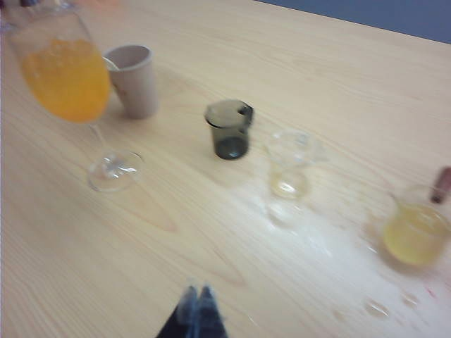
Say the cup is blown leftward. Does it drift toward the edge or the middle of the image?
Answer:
the edge
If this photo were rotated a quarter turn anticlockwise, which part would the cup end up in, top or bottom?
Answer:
bottom
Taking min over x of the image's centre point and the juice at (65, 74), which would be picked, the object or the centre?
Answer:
the object
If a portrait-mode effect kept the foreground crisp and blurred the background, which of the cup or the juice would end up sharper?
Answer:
the juice
